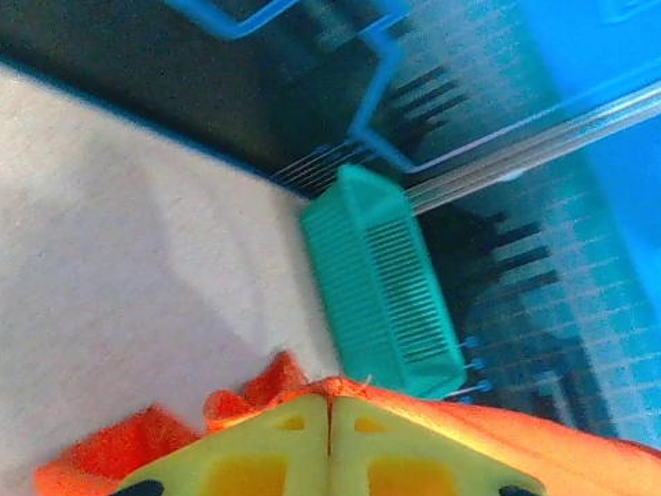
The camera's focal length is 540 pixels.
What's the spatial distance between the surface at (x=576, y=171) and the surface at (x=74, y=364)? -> My estimate is 785 mm.
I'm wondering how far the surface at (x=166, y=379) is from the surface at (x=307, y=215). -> It's about 378 mm.
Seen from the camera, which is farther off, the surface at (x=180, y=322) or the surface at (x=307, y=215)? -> the surface at (x=307, y=215)
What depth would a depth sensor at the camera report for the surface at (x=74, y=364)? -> Its depth is about 416 mm.
